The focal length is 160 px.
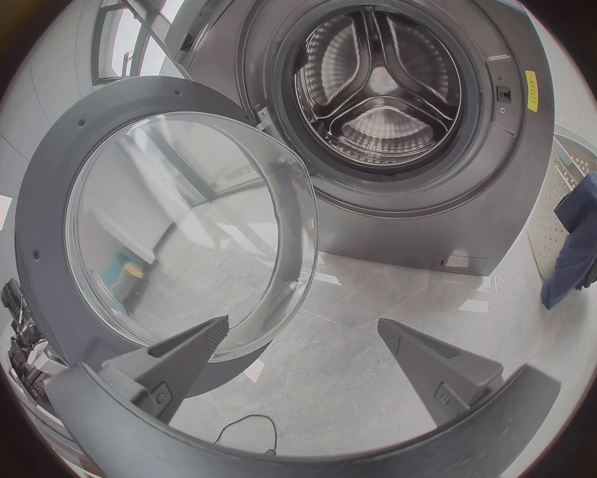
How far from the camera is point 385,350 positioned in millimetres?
348

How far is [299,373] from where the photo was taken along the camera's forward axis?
0.408 meters

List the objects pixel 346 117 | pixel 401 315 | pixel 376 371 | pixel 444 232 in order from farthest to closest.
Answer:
pixel 346 117, pixel 401 315, pixel 376 371, pixel 444 232

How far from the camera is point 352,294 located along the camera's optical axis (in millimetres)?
499

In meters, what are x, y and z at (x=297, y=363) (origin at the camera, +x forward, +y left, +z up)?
(0.434, 0.006, -0.397)

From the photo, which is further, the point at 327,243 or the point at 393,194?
the point at 327,243

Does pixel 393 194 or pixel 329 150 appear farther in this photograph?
pixel 329 150

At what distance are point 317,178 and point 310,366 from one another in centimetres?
52.8

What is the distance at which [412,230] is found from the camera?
31.7cm

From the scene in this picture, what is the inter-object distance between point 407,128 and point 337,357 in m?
0.704

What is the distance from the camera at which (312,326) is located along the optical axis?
492mm

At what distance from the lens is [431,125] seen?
1.061 feet

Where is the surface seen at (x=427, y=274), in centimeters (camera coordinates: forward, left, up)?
(40.6, -39.0, -10.9)

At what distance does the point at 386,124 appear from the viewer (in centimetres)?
39.0

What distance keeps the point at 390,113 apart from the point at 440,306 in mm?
568

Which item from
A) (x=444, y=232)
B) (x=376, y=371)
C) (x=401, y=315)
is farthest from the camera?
(x=401, y=315)

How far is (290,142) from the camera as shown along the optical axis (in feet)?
0.956

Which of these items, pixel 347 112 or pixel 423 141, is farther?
pixel 347 112

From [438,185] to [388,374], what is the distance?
0.448m

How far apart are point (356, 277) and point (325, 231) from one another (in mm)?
194

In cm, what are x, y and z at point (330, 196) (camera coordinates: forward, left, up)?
(37.4, -7.6, 10.0)

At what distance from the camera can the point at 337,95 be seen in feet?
1.267

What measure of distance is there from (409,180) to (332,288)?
1.382ft
